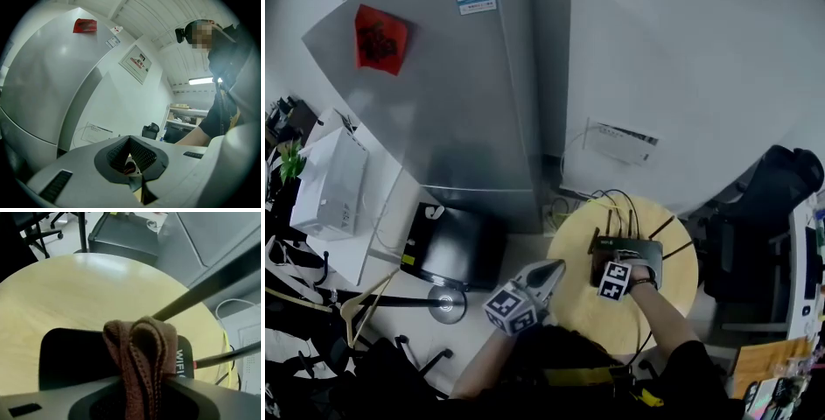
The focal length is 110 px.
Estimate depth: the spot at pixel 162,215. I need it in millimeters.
~1794 mm
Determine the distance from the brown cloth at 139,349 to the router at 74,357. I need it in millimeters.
~79 mm
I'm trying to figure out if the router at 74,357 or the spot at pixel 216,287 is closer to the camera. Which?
the spot at pixel 216,287
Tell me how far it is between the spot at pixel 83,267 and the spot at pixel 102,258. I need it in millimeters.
~40 mm
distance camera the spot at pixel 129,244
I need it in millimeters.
~553 mm
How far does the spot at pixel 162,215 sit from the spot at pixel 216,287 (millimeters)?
~2712 mm
